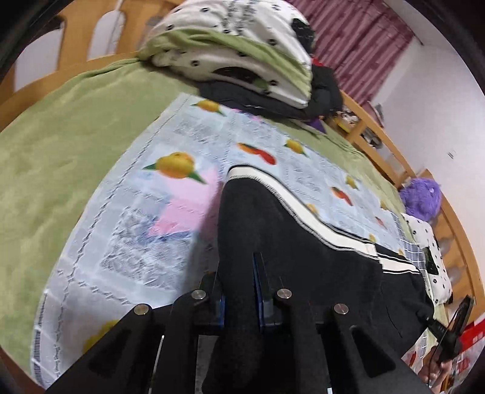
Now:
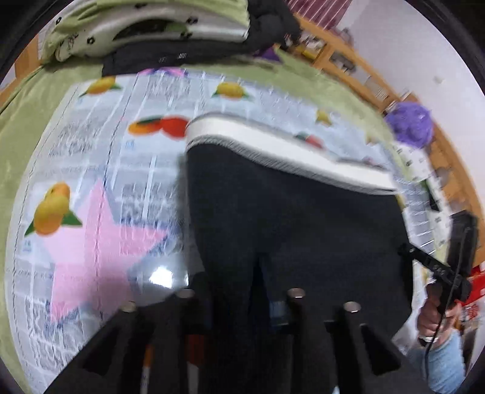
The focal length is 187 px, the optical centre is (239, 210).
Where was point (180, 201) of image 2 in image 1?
hidden
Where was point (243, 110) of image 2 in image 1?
[301, 161]
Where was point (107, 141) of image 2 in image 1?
[221, 146]
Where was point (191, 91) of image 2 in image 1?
[270, 137]
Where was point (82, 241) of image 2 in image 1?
[205, 193]
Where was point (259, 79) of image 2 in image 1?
[309, 142]
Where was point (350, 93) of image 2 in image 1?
[373, 167]
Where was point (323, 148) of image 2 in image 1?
[349, 200]
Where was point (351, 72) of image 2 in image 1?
[377, 148]
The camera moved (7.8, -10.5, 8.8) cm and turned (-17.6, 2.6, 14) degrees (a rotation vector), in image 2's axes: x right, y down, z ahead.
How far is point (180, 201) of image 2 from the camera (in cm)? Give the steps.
Same point in image 1: hidden, so can't triangulate
Depth by eye ~ 18.0 cm
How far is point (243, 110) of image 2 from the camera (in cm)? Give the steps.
Same point in image 1: (301, 161)
Lens distortion: too large to triangulate
Depth by eye ~ 28.1 cm
